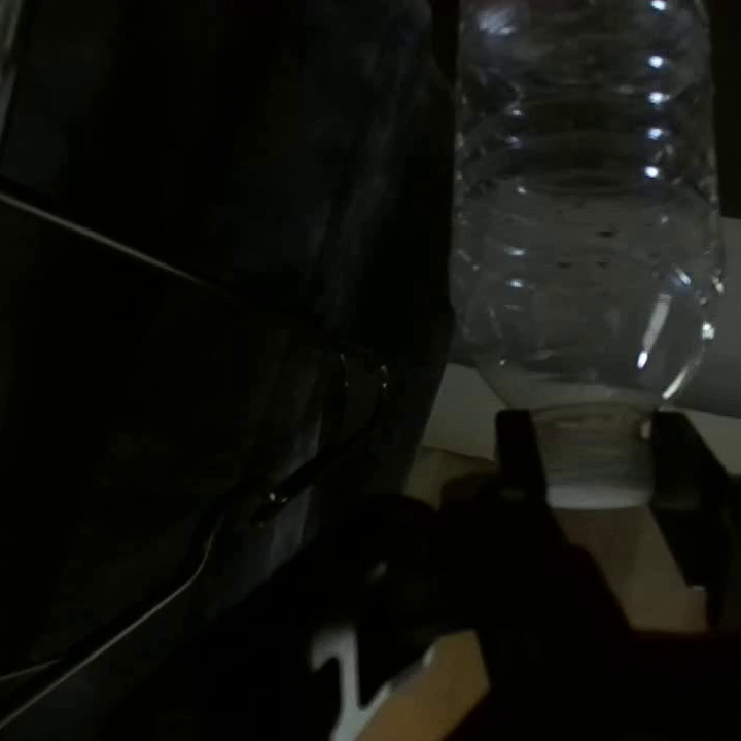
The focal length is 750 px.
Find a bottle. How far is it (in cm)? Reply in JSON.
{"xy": [588, 226], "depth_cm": 15.6}
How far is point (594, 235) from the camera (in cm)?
15.6
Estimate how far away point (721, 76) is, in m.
0.429
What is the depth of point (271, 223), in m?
0.300
